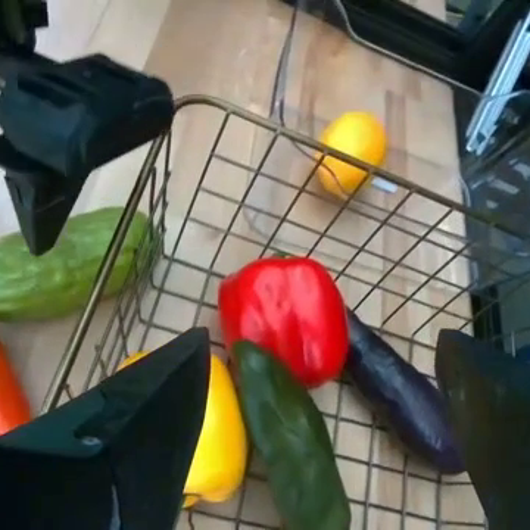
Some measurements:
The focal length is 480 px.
Q1. If you swept your eyes down from the top edge of the picture, which of the purple eggplant or the red pepper at pixel (284, 312) would you come to first?
A1. the red pepper

Q2. Approaching the purple eggplant to sweep it apart from the green cucumber: come at it from the right or left, in camera terms?
A2. left

Q3. Which sideways nudge to the red pepper at pixel (284, 312) is the risky one with the purple eggplant nearby, left or right from the camera's view?
A3. right

